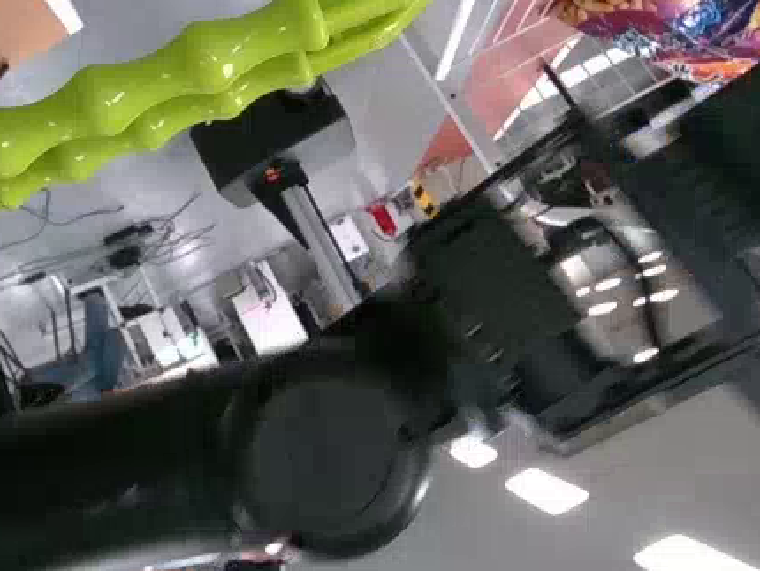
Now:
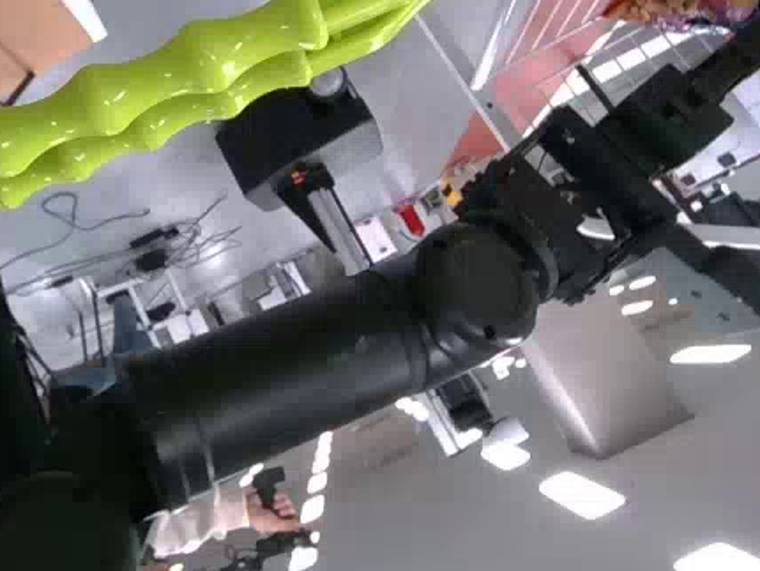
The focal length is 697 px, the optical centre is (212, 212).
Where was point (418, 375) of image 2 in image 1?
moved
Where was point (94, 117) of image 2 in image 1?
moved
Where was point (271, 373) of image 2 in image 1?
moved
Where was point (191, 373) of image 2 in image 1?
moved
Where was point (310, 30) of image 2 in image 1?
moved
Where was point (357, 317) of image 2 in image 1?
moved
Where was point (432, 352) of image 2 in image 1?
moved
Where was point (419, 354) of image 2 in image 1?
moved
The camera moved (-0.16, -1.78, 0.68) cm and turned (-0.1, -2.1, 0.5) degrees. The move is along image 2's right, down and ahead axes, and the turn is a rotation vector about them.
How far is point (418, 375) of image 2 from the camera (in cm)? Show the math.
In image 1: it moved, so can't triangulate
Estimated depth ≈ 37.3 cm
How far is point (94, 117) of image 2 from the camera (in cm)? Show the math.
In image 1: it moved, so can't triangulate
Estimated depth ≈ 14.8 cm
